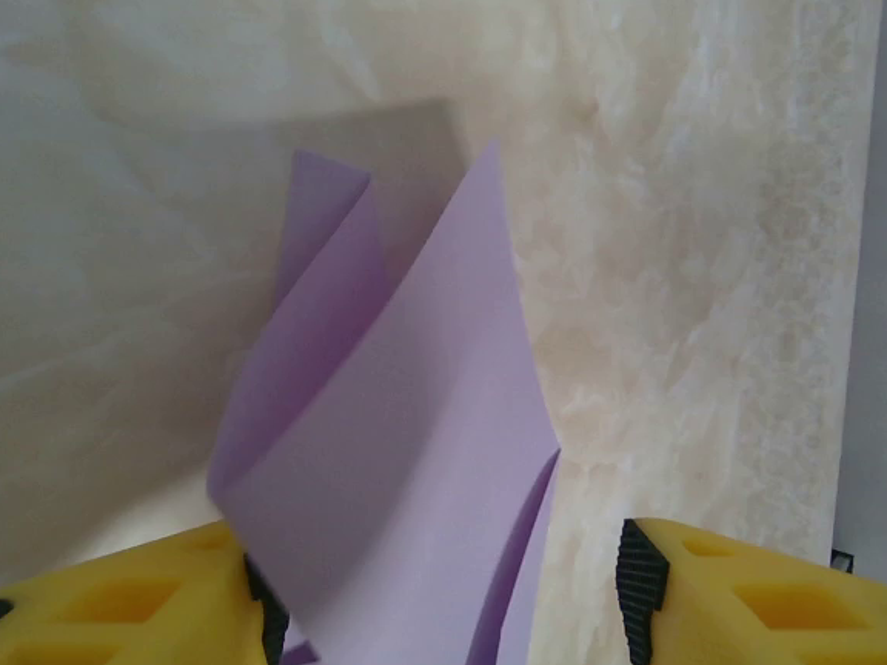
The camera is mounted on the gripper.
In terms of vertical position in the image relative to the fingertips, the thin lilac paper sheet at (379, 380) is further up.
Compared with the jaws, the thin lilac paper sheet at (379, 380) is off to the left.
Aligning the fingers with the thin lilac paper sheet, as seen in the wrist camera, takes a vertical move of 0.6 cm up.
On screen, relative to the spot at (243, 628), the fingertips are higher.
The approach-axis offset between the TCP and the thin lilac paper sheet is 3.8 cm.
